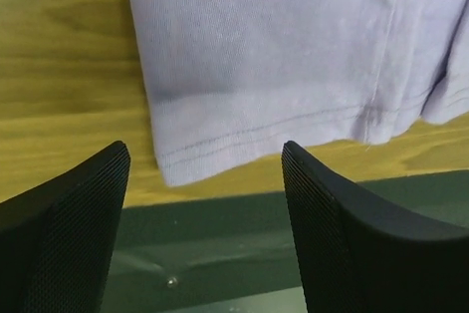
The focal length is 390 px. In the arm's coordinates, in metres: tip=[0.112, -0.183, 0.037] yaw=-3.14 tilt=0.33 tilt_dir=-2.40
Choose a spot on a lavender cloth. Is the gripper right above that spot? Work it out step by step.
Lavender cloth: at (321, 0)
Spot straight below the gripper: (188, 98)
Offset right in the picture ~ 0.057 m
Offset up in the picture ~ 0.040 m
Picture right, in the arm's axes = (cos(yaw), sin(yaw)) = (cos(-3.14), sin(-3.14)) = (-1.000, -0.002)
Picture up, in the arm's axes = (-sin(yaw), cos(yaw)) = (0.002, -1.000)
Move = offset right * picture right + offset up * picture up = 0.057 * (-1.000, -0.002) + 0.040 * (0.002, -1.000) = (-0.057, -0.040) m
Target = tip + move = (0.112, -0.183) + (-0.057, -0.040) = (0.055, -0.223) m
Length of the move = sqrt((-0.057)**2 + (-0.040)**2) = 0.070 m
Lined up (within 0.02 m)? 0.070 >= 0.02, so no
